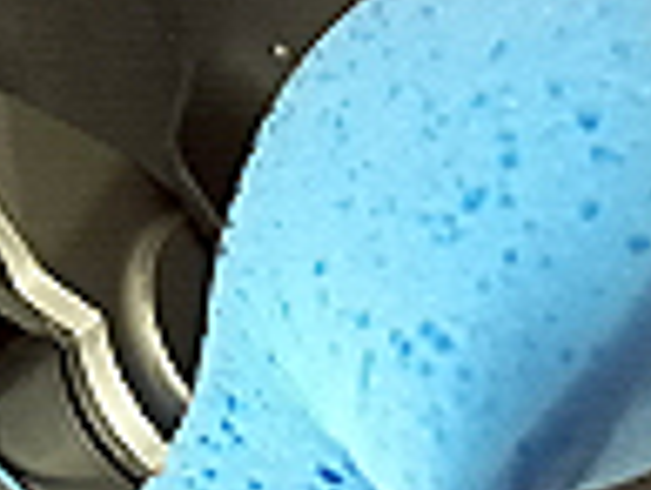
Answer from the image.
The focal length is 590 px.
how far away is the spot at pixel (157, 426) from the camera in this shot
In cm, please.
18.8 cm

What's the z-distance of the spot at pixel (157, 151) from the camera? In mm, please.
314 mm

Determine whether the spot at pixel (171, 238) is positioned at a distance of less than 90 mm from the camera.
no

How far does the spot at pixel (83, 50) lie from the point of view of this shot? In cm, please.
34.0 cm

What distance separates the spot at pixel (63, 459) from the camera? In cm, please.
21.1 cm

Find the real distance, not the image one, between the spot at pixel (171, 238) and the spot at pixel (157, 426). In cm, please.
7.0 cm

